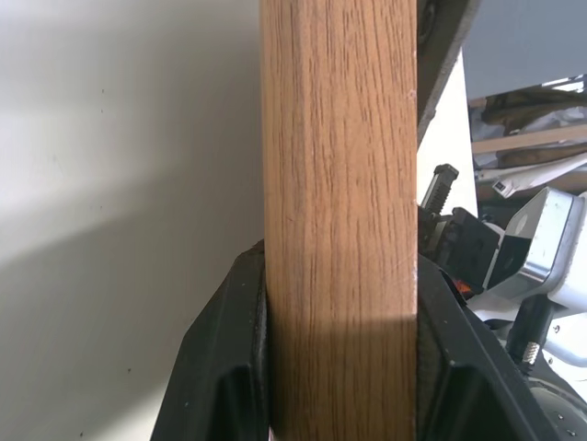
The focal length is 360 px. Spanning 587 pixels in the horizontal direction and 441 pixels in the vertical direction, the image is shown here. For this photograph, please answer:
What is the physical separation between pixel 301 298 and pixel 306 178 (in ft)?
0.070

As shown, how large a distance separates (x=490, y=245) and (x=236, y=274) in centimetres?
15.1

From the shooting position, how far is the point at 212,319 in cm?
6.4

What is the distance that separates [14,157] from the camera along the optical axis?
0.105 metres

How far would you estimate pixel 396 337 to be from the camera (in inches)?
2.54

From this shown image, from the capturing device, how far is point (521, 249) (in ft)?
0.529

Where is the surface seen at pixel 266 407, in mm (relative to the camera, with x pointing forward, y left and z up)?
(64, 5, -33)

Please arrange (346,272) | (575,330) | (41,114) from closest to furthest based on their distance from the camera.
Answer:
(346,272) < (41,114) < (575,330)

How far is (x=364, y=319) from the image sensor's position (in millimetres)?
64

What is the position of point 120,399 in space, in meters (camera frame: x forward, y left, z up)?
(0.124, 0.061, -0.063)

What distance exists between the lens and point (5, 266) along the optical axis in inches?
4.00

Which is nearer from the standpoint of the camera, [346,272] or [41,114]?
[346,272]

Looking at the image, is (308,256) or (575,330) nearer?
(308,256)

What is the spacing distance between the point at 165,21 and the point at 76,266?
4.13 inches

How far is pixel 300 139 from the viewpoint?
0.212 ft

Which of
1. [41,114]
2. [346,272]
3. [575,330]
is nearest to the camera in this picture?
[346,272]

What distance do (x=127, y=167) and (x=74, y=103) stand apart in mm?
26

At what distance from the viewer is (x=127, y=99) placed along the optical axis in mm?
134

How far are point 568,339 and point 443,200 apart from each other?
0.330 feet

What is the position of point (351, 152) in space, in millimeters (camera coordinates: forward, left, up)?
(65, -10, 12)

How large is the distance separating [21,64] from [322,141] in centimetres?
10.4

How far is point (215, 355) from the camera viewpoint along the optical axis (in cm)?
5.6

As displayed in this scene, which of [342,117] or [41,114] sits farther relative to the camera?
[41,114]
